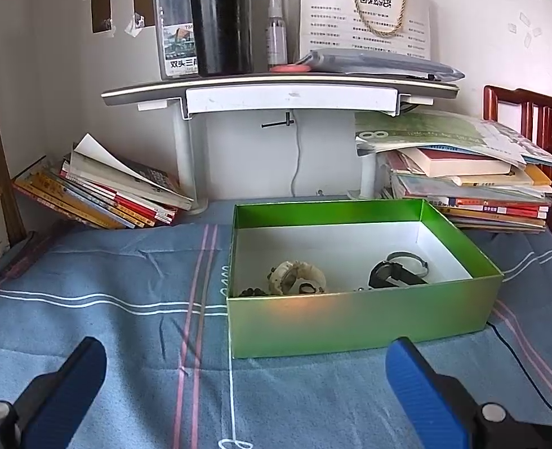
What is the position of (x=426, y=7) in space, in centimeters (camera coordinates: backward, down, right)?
(-48.5, -38.4, 27.5)

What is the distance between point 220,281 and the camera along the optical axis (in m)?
0.419

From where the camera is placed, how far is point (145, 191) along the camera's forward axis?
516mm

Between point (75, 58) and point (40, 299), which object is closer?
point (40, 299)

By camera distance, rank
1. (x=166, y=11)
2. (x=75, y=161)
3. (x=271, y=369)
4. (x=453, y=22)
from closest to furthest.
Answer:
(x=271, y=369) < (x=166, y=11) < (x=75, y=161) < (x=453, y=22)

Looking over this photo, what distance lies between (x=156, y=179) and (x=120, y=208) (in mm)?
97

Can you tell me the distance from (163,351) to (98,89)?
530mm

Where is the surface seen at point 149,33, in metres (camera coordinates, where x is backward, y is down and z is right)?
(-0.549, -0.363, -0.228)

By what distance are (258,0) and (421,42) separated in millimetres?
286

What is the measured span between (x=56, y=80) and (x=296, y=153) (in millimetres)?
518

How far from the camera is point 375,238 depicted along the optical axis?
0.483 metres

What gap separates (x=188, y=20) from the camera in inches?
16.46

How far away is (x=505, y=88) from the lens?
2.156ft

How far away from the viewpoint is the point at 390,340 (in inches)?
12.06

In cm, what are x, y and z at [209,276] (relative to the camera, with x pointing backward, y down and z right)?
(-43.0, 6.5, -8.4)

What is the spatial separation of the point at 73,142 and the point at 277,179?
434 mm

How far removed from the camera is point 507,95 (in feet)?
2.138

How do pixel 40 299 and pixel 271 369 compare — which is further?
pixel 40 299

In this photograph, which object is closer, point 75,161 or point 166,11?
point 166,11

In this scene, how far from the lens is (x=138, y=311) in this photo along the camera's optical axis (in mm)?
365

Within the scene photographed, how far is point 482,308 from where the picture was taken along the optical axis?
30.3 cm

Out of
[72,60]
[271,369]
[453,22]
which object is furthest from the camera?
[453,22]

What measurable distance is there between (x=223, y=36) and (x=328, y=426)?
1.361 ft
